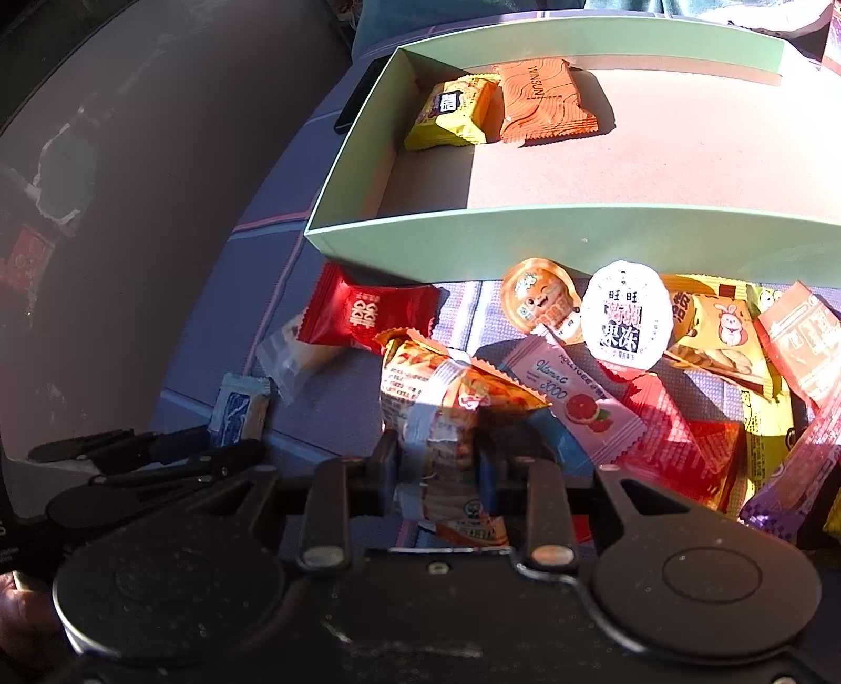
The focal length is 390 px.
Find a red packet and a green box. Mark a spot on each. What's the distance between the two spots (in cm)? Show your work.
Red packet: pixel (346, 314), depth ≈ 21.0 cm
Green box: pixel (676, 238), depth ≈ 15.1 cm
Gap in the image plane ≈ 16.3 cm
Depth gap = 21.0 - 15.1 = 5.9 cm
Total distance = sqrt(gap in the image plane^2 + depth gap^2) = sqrt(16.3^2 + 5.9^2) = 17.3 cm
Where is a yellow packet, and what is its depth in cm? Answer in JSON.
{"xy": [451, 117], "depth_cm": 26.0}
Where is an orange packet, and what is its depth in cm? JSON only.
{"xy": [541, 98], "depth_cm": 23.6}
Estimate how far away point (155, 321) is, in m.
0.704
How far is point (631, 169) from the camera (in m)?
0.216
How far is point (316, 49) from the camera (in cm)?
97.8
